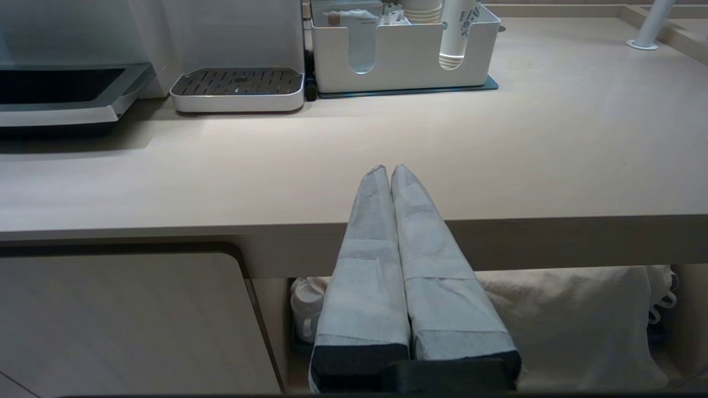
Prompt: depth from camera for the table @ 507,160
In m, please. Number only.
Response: 0.474

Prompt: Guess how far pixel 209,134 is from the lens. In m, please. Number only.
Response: 0.511

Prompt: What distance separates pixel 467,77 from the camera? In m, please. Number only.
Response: 0.604

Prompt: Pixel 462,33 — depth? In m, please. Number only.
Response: 0.563

